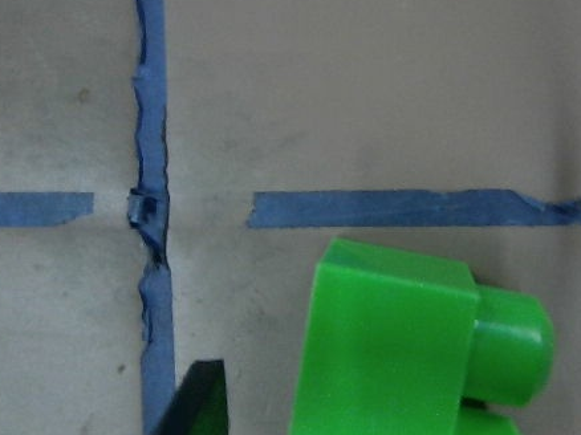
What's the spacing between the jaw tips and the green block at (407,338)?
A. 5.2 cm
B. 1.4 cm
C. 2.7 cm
C
